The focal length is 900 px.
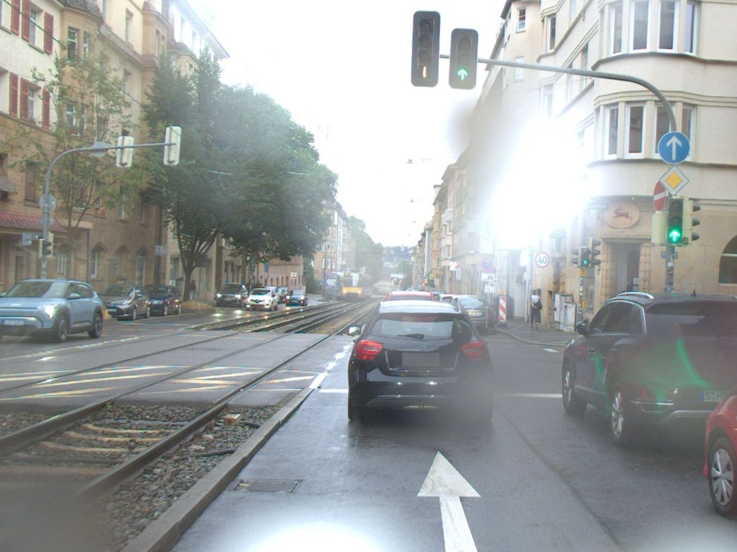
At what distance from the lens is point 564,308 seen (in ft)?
115

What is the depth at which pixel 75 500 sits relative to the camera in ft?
20.8

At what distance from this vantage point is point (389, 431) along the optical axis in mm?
10183

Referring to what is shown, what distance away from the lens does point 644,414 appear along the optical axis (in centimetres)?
878

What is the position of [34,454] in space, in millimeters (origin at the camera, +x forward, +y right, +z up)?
(9117, -3276, -1676)

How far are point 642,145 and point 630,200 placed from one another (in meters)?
1.75

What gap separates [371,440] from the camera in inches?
393

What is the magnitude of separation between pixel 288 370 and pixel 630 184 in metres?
15.9

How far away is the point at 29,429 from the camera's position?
9305mm

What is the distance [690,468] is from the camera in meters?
8.03

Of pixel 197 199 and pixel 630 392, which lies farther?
pixel 197 199

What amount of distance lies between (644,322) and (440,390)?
2.47 meters

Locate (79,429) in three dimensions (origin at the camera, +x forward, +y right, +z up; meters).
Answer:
(10.49, -3.28, -1.66)

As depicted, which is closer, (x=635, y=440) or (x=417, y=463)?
(x=417, y=463)

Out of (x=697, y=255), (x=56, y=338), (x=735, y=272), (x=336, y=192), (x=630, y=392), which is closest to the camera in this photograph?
(x=630, y=392)

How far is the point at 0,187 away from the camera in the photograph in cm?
3783

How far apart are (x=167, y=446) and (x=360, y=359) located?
2445 mm

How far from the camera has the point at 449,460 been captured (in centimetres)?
831

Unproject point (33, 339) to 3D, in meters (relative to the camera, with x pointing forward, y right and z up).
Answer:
(24.63, -8.89, -1.62)

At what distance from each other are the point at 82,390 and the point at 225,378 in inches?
98.2

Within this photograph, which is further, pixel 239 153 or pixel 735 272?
pixel 239 153

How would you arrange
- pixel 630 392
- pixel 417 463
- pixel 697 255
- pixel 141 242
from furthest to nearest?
1. pixel 141 242
2. pixel 697 255
3. pixel 630 392
4. pixel 417 463

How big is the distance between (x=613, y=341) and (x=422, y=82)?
9.02 meters
